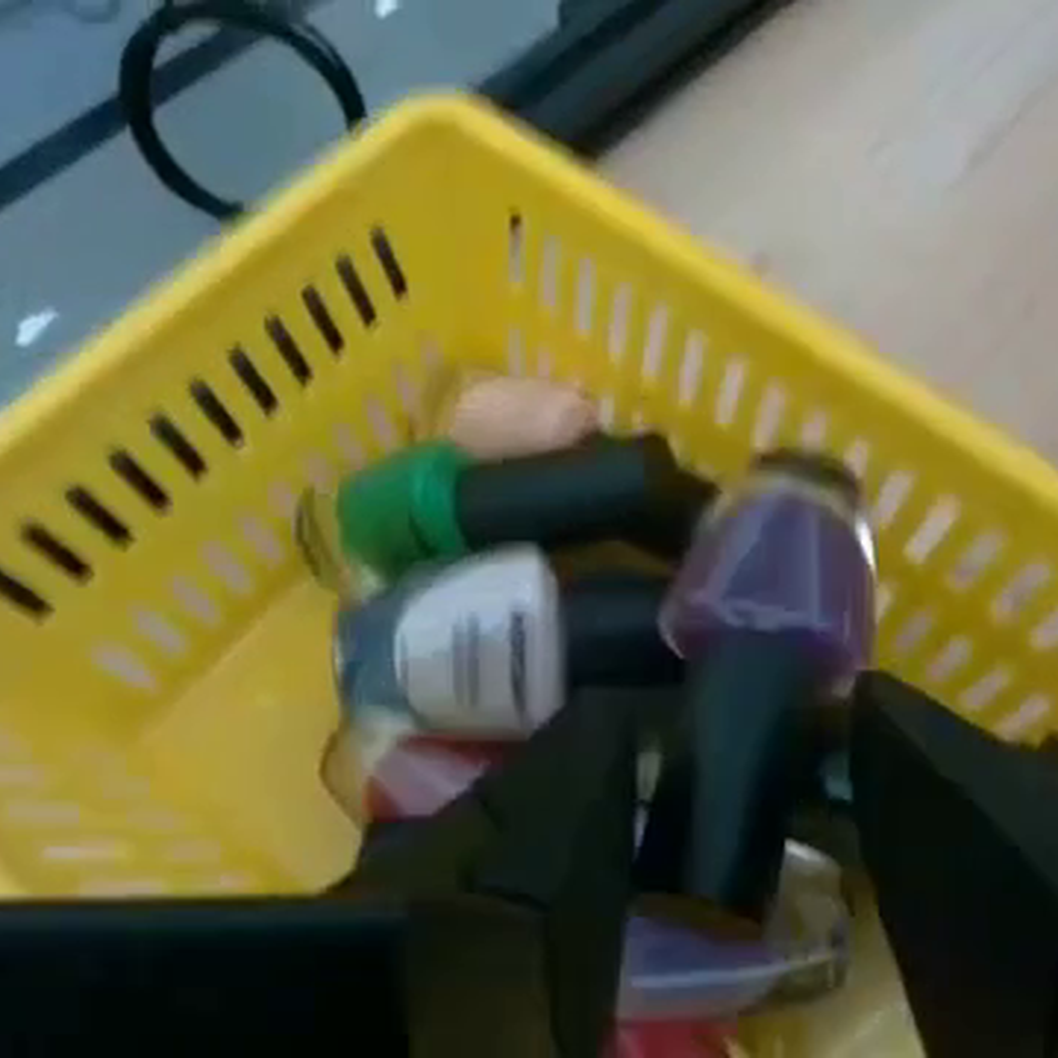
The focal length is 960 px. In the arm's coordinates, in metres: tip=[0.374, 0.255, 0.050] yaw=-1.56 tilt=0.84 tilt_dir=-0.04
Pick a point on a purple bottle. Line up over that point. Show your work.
Purple bottle: at (762, 615)
Where the gripper would land: (735, 716)
Gap right in the picture: about 0.003 m
Gap up in the picture: about 0.012 m
Picture right, in the arm's axes = (cos(yaw), sin(yaw)) = (cos(-1.56), sin(-1.56)) = (0.011, -1.000)
Picture up, in the arm's axes = (-sin(yaw), cos(yaw)) = (1.000, 0.011)
Move = gap right * picture right + gap up * picture up = 0.003 * (0.011, -1.000) + 0.012 * (1.000, 0.011) = (0.012, -0.003) m
Target = tip + move = (0.374, 0.255) + (0.012, -0.003) = (0.386, 0.252) m
Distance to move = sqrt(0.012^2 + (-0.003)^2) = 0.012 m
Lined up before the move (within 0.02 m)? 0.012 < 0.02, so yes
